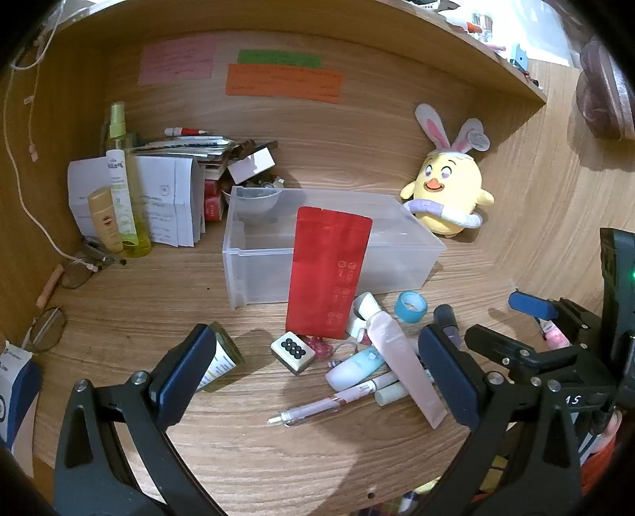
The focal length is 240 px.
[request] Where along the depth axis is the red pouch near column 330, row 274, counting from the camera?
A: 19.1 centimetres
B: 28.7 centimetres
C: 12.7 centimetres
D: 8.5 centimetres
[reply] A: 19.1 centimetres
[request] Looking at this photo, what's the depth of point column 435, row 149?
A: 44.1 centimetres
B: 16.2 centimetres
C: 26.8 centimetres
[reply] A: 44.1 centimetres
[request] I'd like the distance from the camera to point column 466, row 236.
A: 48.6 centimetres
B: 100.3 centimetres
[reply] A: 48.6 centimetres
[request] Between point column 366, row 295 and point column 406, row 391, which is at greater depth?
A: point column 406, row 391
B: point column 366, row 295
[reply] B: point column 366, row 295
[request] depth of point column 142, row 348
A: 18.4 centimetres
B: 31.8 centimetres
[reply] A: 18.4 centimetres
[request] dist the red pouch near column 330, row 274 to point column 142, row 348?
A: 20.0 centimetres
B: 10.5 centimetres
C: 37.9 centimetres
D: 71.8 centimetres
[reply] A: 20.0 centimetres
[request] Quick one: point column 378, row 372 nearer the lens than point column 430, row 368?
A: Yes
B: No
[reply] B: No
[request] Please give distance of point column 406, row 391 from point column 430, row 368.
A: 21.9 centimetres
B: 75.1 centimetres
C: 11.9 centimetres
D: 40.6 centimetres
[reply] C: 11.9 centimetres
